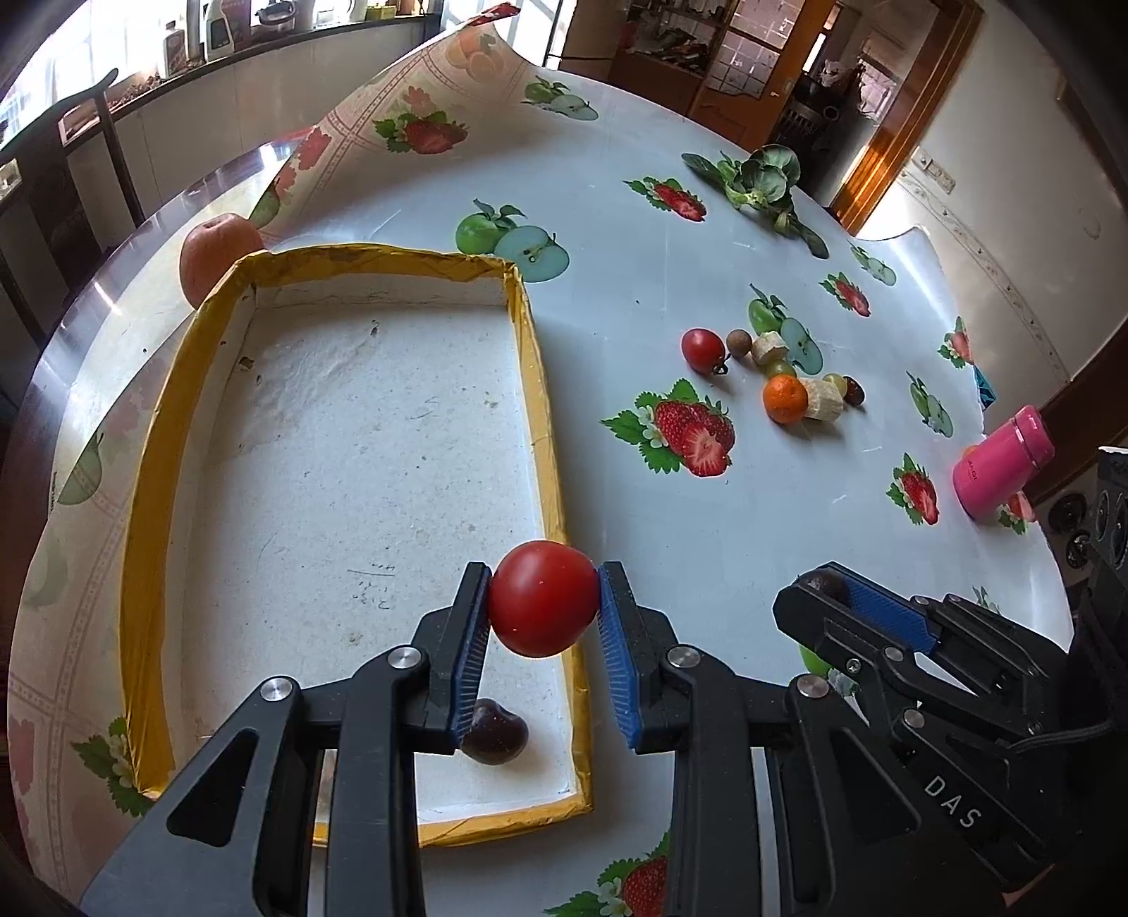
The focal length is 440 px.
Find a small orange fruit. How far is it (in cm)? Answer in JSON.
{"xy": [785, 396], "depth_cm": 27.4}
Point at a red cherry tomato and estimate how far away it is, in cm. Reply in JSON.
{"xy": [542, 587], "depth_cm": 10.6}
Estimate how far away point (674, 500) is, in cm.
24.1
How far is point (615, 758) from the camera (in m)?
0.16
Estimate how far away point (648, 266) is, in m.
0.33
